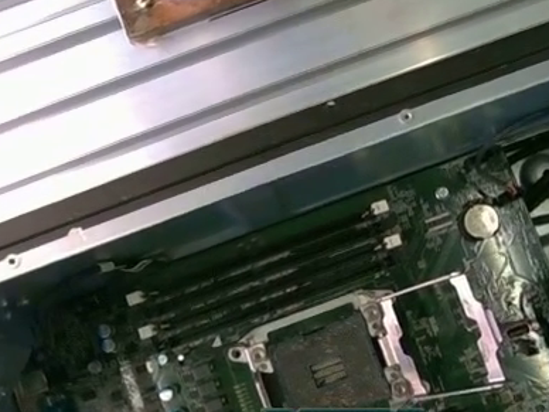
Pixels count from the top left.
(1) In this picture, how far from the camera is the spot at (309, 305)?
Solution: about 32.3 centimeters
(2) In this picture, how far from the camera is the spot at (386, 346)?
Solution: about 30.9 centimeters
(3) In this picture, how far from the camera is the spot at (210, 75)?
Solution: about 37.4 centimeters
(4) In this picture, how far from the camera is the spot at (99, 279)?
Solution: about 31.3 centimeters
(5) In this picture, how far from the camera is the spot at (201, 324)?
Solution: about 32.6 centimeters
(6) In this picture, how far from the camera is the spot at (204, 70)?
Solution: about 37.5 centimeters
